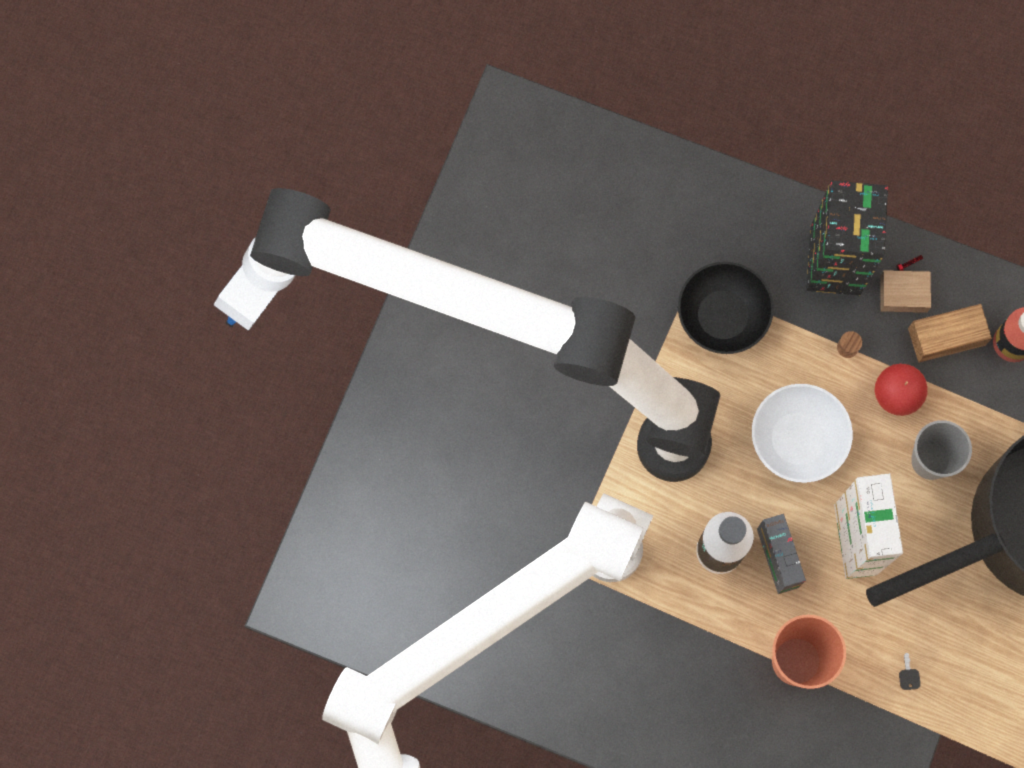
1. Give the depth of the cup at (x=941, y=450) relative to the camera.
The depth of the cup at (x=941, y=450) is 8.3 ft.
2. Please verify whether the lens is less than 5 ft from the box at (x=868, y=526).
no
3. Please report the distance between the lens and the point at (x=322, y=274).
The image puts the point at (x=322, y=274) at a depth of 11.1 ft.
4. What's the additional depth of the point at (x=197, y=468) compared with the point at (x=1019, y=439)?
The point at (x=197, y=468) is more remote from the camera than the point at (x=1019, y=439) by 3.0 ft.
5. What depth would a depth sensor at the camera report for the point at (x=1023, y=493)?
Measured from the camera, the point at (x=1023, y=493) is 8.2 ft away.
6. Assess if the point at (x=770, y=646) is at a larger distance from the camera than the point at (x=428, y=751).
no
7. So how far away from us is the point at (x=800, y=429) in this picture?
From the lens, the point at (x=800, y=429) is about 8.3 ft away.
